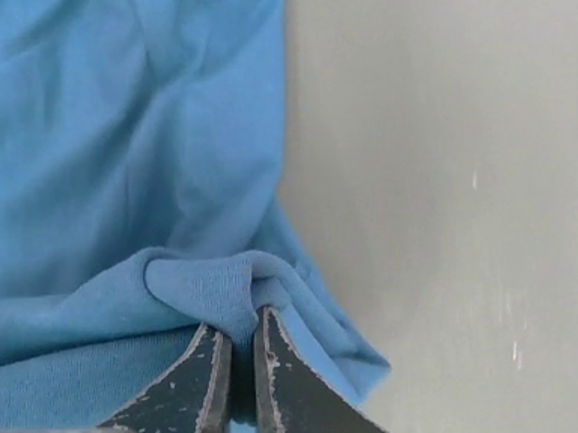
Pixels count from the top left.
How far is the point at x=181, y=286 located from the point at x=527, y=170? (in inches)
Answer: 8.0in
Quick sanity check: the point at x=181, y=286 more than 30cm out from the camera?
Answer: Nope
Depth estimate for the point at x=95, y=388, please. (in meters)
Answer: 0.153m
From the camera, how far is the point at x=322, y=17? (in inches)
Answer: 11.4in
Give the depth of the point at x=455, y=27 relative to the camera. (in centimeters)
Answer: 28.7cm
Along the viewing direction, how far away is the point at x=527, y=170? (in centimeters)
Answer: 28.6cm
